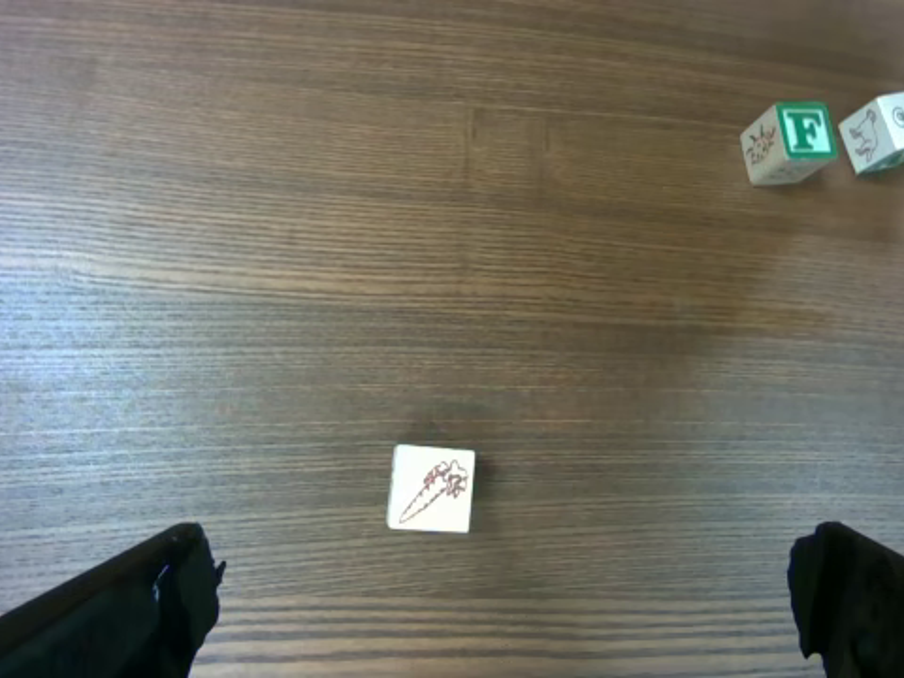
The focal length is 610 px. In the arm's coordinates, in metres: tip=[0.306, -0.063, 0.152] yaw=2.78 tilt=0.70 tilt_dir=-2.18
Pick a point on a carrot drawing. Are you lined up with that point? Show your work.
Carrot drawing: pixel (432, 488)
Spot straight below the gripper: (436, 508)
Error right in the picture ≈ -0.002 m
Error up in the picture ≈ 0.007 m
Picture right, in the arm's axes = (cos(yaw), sin(yaw)) = (cos(2.78), sin(2.78)) = (-0.935, 0.354)
Picture up, in the arm's axes = (-sin(yaw), cos(yaw)) = (-0.354, -0.935)
Move = error right · picture right + error up · picture up = -0.002 · (-0.935, 0.354) + 0.007 · (-0.354, -0.935) = (-0.001, -0.007) m
Goal = tip + move = (0.306, -0.063) + (-0.001, -0.007) = (0.305, -0.070) m
Distance to move = √((-0.001)² + (-0.007)²) = 0.007 m
Lined up (within 0.02 m)? 0.007 < 0.02, so yes
